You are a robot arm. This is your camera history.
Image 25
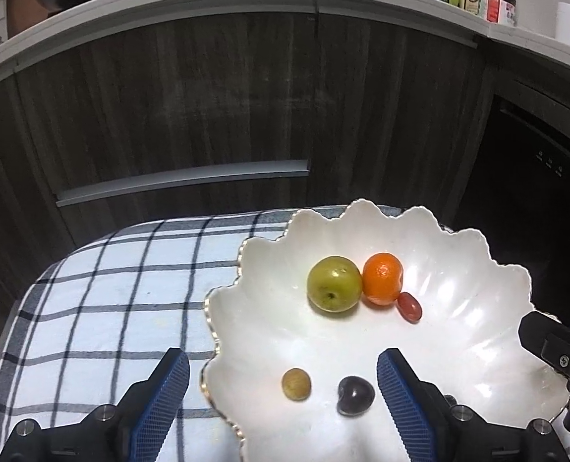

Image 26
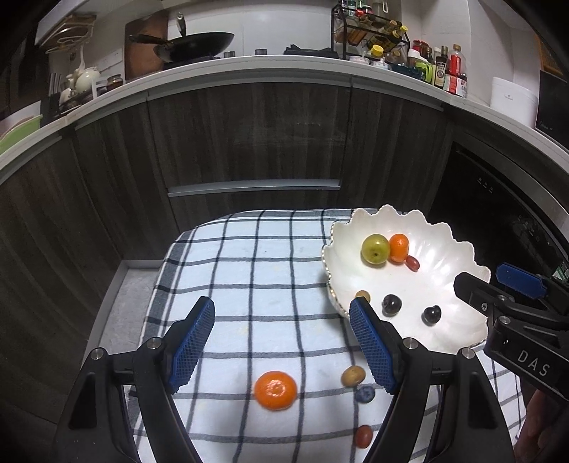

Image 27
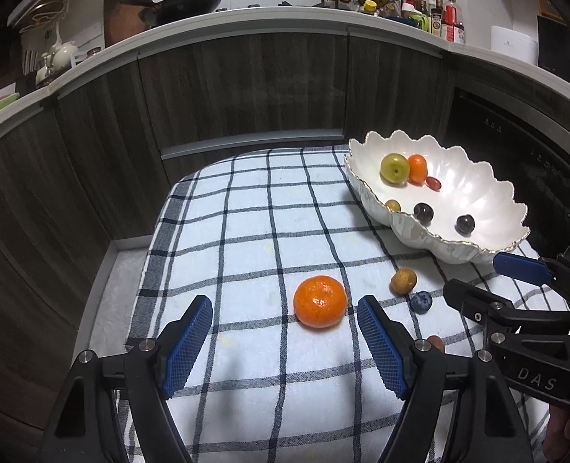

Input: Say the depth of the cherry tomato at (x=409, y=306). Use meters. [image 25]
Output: roughly 0.250 m
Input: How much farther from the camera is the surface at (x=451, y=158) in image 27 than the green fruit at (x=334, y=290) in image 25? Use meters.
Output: 0.090 m
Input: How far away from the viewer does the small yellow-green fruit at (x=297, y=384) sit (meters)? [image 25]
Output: roughly 0.192 m
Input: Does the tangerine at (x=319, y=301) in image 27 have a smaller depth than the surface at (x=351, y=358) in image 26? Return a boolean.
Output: true
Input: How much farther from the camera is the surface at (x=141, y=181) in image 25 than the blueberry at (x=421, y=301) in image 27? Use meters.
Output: 0.400 m
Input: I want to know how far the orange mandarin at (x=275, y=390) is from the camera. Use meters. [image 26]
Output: roughly 0.177 m
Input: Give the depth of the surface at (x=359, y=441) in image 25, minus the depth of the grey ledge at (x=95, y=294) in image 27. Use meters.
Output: -0.496 m
